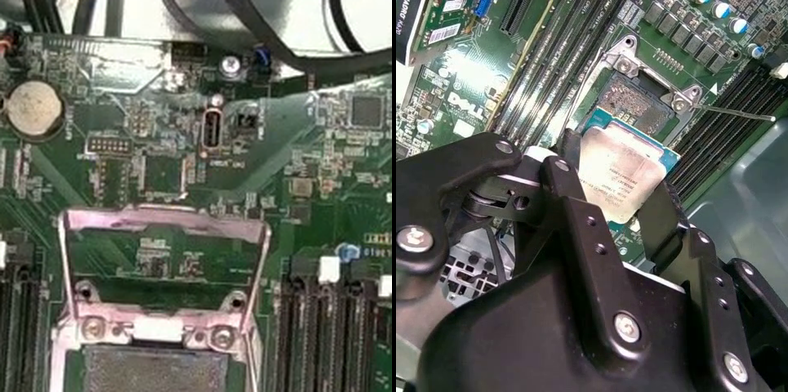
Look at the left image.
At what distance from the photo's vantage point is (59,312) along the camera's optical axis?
24.4 centimetres

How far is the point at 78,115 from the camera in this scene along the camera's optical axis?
0.835 ft

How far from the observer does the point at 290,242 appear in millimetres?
252

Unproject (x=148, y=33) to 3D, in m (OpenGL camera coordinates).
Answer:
(-0.019, 0.064, -0.273)

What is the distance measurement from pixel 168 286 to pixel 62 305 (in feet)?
0.129

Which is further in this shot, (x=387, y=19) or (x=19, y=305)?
(x=387, y=19)

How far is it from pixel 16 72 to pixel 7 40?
0.019 meters

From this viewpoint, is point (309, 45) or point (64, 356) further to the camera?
point (309, 45)

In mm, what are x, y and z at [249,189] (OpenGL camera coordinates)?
(19, 2, -254)

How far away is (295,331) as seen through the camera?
9.66 inches

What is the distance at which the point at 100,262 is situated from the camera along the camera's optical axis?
24.8cm

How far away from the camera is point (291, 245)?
9.92 inches

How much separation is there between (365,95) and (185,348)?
116mm

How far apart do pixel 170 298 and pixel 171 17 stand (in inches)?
4.39

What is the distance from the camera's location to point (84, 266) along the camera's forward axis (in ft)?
0.813

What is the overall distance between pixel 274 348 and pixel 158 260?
0.053 m

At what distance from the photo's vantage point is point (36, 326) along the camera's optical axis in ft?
0.795

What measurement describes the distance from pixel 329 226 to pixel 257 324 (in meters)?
0.045

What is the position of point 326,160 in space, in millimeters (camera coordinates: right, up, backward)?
(48, 13, -257)

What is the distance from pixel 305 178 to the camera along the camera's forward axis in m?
0.254

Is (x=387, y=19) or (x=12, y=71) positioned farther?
(x=387, y=19)
